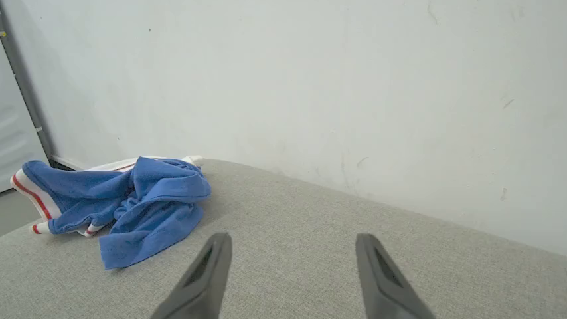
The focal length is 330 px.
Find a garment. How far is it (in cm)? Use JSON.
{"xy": [148, 201], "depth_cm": 33.8}
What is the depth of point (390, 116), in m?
0.52
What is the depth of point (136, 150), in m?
1.06
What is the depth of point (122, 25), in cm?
82.3
